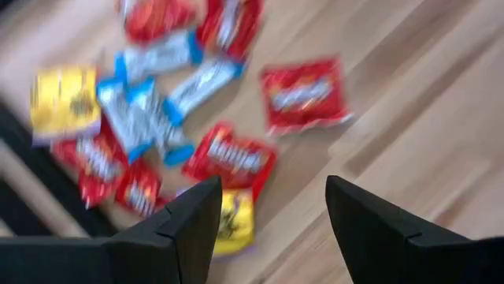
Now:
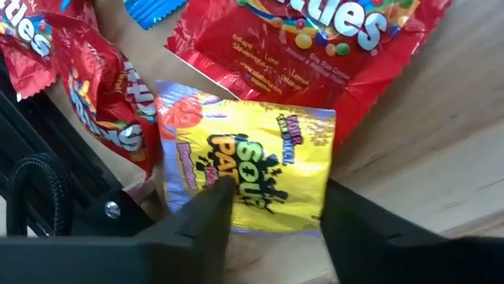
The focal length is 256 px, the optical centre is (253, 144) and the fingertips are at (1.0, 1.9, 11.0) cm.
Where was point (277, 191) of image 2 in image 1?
[231, 227]
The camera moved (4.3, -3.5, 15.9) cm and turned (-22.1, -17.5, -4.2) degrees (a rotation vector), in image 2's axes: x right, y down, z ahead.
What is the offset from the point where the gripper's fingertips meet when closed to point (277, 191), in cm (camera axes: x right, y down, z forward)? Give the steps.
Same point in image 1: (231, 227)
Lens distortion: small
Without the rotation = (231, 227) rotated by (22.1, 17.5, 4.2) degrees = (308, 127)
Parallax in y = 127 - 191 = -64 px
Pixels from centre = 127 - 144 = -17 px
Depth = (focal length × move down - pixels from centre × move ahead) / parallax = (256 × (-3.5) - (-17) × 15.9) / (-64) = (-896 - (-270.3)) / (-64) = -625.7 / (-64) = 9.8 cm
Right of the camera = (x - centre x) × depth / focal length = (277 - 253) × 9.8 / 256 = 0.9 cm
Down from the camera = (y - centre y) × depth / focal length = (191 - 144) × 9.8 / 256 = 1.8 cm
From the fingertips = (right, down, depth) - fingertips = (0.9, 1.8, 9.8) - (1.0, 1.9, 11.0) = (-0.1, -0.1, -1.2) cm
Would the fingertips close on that exact spot? yes
